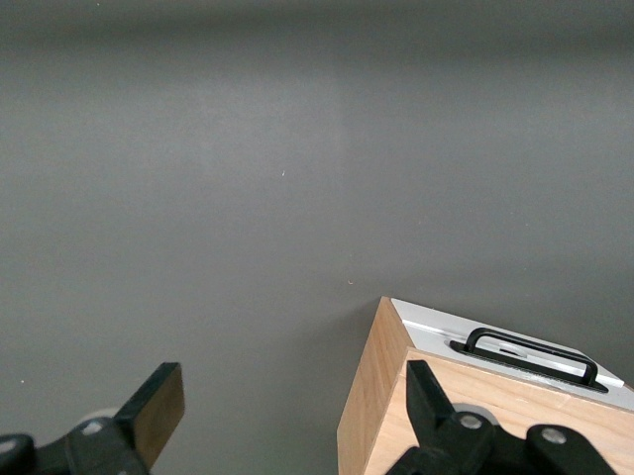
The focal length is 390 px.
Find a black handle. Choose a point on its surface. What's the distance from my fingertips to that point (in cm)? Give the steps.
Where the fingertips would meet: pixel (296, 386), depth ≈ 16.4 cm
Black handle: pixel (588, 380), depth ≈ 47.5 cm
Forward = object depth - fingertip depth = 47.5 - 16.4 = 31.1 cm
Right of the fingertips ≈ 34.6 cm
Down from the fingertips ≈ 11.1 cm
Distance = sqrt(forward^2 + right^2 + down^2) = sqrt(31.1^2 + 34.6^2 + 11.1^2) = 47.8 cm
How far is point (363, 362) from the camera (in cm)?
62.1
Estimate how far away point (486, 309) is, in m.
0.63
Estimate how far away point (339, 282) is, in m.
0.63
